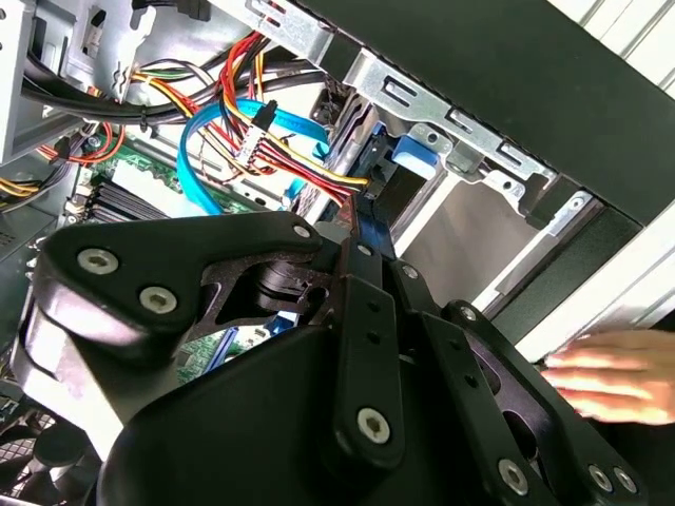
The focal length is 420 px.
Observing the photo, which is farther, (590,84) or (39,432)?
(39,432)

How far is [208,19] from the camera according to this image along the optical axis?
26.9 cm

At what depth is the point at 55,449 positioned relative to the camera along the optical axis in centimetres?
32.7

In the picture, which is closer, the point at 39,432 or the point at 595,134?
the point at 595,134

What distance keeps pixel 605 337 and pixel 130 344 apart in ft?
1.416

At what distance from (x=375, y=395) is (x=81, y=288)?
0.050m

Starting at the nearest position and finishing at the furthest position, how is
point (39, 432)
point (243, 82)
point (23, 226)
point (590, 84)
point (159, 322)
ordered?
point (159, 322) → point (590, 84) → point (243, 82) → point (23, 226) → point (39, 432)

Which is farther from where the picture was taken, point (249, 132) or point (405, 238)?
point (405, 238)

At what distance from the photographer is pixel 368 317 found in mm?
89

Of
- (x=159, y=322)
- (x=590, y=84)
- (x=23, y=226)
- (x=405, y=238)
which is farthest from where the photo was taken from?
(x=23, y=226)

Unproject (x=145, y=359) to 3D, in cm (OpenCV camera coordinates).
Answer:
(-3.1, 1.8, 6.8)

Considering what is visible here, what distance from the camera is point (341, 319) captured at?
8.6 cm

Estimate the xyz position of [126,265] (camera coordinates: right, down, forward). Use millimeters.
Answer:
(-37, 2, 73)

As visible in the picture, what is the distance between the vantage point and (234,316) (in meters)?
0.105

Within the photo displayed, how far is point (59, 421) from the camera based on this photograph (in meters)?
0.344

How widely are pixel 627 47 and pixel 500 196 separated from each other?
15.7 cm

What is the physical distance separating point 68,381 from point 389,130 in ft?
0.422

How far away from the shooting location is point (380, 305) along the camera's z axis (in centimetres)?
9.5

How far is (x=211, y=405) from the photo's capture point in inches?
2.50

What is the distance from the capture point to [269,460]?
2.36 inches

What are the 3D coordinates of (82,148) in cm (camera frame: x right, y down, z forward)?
(-18.1, -7.4, 29.6)

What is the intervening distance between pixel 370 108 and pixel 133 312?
0.153m

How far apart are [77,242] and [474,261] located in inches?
8.01
